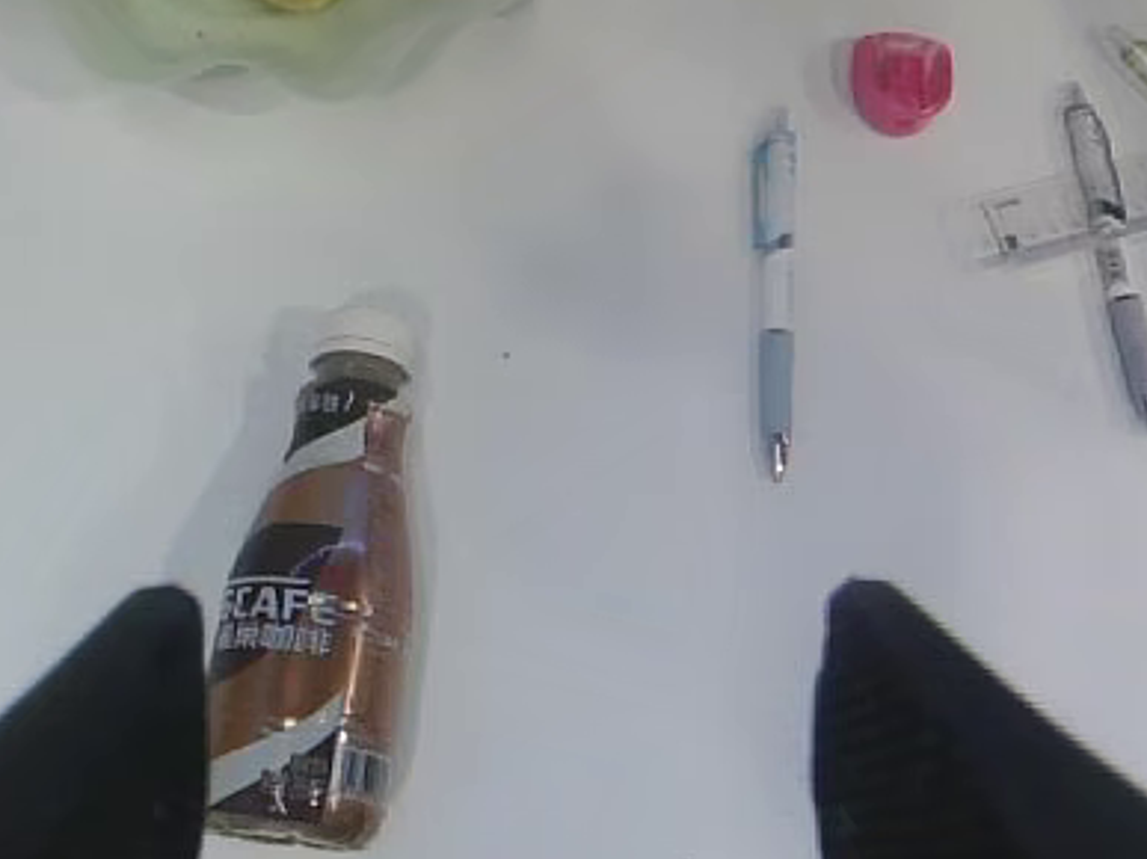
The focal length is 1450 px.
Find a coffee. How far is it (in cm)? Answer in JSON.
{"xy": [315, 635], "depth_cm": 41.8}
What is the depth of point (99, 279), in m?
0.501
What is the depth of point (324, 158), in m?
0.533
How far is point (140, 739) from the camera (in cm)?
9.8
